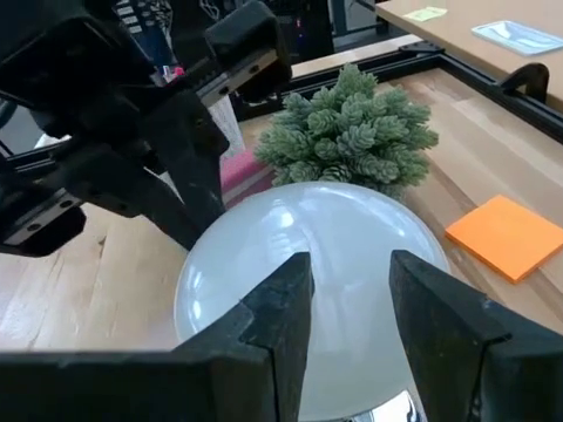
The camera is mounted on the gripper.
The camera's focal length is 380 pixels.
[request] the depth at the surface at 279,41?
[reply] 19.8 centimetres.
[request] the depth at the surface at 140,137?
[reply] 19.6 centimetres.
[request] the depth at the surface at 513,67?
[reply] 55.5 centimetres.
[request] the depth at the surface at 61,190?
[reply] 20.3 centimetres.
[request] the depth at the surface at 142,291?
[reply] 37.9 centimetres.
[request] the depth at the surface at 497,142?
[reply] 42.7 centimetres.
